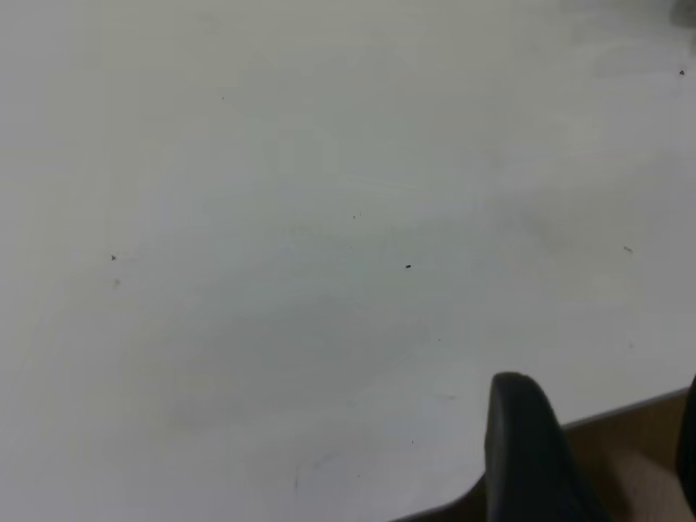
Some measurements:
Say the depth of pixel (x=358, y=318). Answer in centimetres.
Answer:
45.5 centimetres
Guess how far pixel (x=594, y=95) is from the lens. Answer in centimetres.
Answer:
53.8 centimetres
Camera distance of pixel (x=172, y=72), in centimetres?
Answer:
55.7 centimetres
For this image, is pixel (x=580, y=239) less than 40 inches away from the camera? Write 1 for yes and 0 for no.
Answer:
1
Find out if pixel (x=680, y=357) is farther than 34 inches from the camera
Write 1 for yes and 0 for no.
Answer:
0
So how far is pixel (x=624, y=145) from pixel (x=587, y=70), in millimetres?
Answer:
78 millimetres
